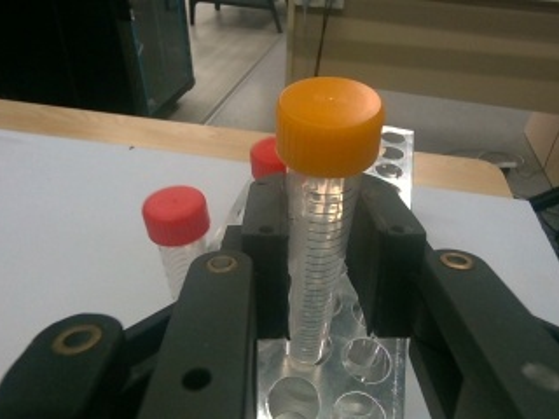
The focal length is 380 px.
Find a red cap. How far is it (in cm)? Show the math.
Location: (175, 206)
Opposite edges: (145, 223), (206, 208)
Span in pixels = sqrt((206 - 145)^2 + (223 - 208)^2) = 63 px
Physical span: about 2.0 cm
Distance = focal length * physical span / span in pixels = 380 * 2.0 / 63 = 12.1 cm
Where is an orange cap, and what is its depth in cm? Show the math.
Location: (329, 107)
Opposite edges: (276, 127), (381, 127)
Span in pixels = 381 - 276 = 105 px
Physical span: about 1.8 cm
Distance = focal length * physical span / span in pixels = 380 * 1.8 / 105 = 6.5 cm
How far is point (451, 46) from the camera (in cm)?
127.3
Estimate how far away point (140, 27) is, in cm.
147.2
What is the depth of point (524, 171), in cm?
165.3
